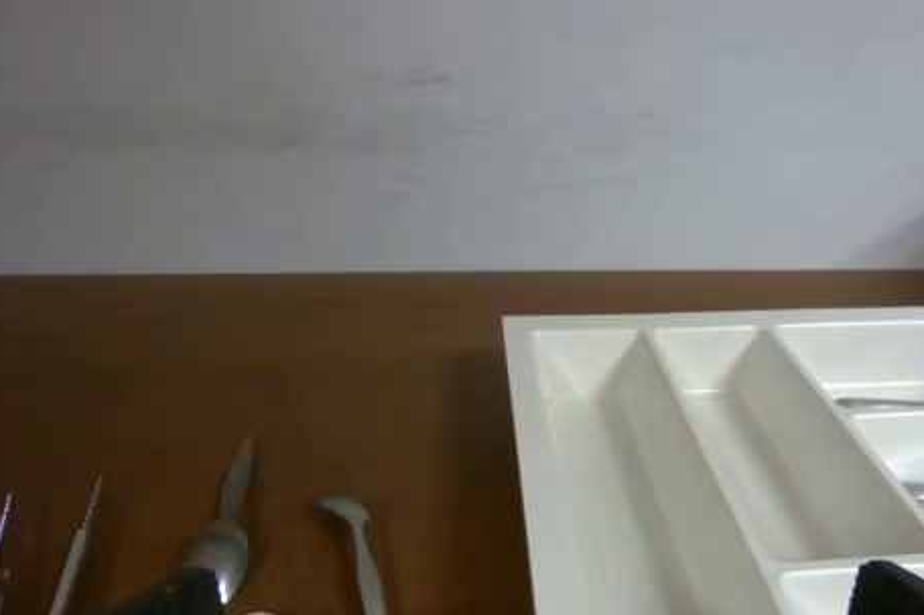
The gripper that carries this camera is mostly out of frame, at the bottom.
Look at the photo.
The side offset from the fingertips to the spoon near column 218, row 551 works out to 151mm left.
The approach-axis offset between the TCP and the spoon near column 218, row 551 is 165mm.
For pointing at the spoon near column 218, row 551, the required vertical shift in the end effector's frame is down.
